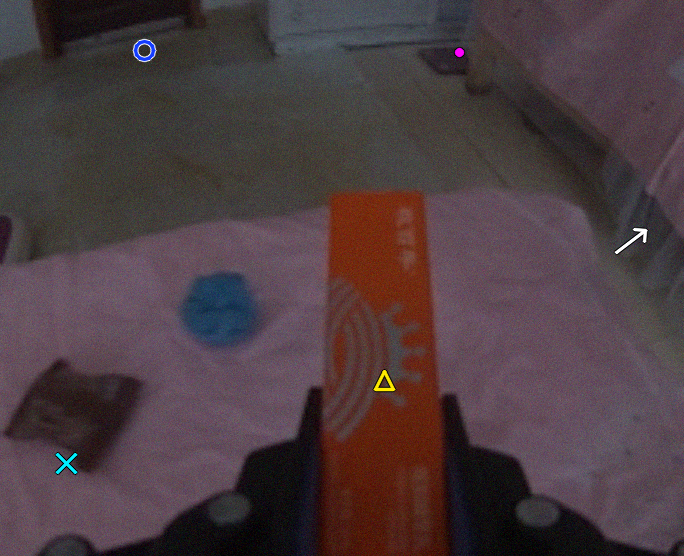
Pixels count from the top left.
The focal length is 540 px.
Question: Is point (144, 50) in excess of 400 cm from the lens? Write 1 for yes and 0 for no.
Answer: 0

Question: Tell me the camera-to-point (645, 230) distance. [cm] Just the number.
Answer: 124.2

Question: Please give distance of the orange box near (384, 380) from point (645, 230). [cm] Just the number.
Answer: 138.9

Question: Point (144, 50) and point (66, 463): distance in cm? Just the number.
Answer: 262.9

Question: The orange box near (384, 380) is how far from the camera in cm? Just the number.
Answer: 10.5

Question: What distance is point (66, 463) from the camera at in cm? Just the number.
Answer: 20.0

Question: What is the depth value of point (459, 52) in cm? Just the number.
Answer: 226.6

